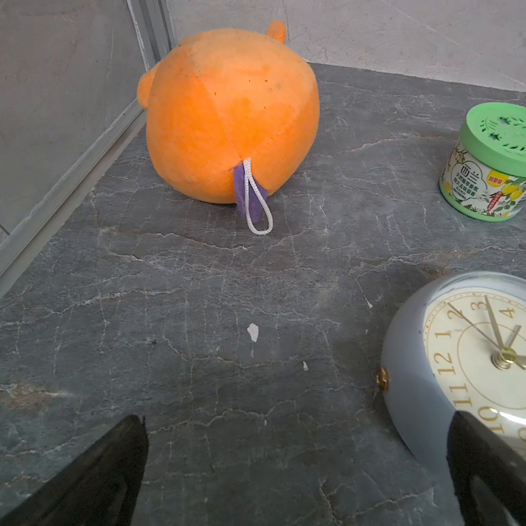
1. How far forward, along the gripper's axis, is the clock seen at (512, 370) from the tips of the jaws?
0.022 m
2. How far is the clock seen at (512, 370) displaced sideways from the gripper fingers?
0.080 m to the right
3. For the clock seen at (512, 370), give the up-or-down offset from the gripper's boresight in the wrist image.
0.003 m up
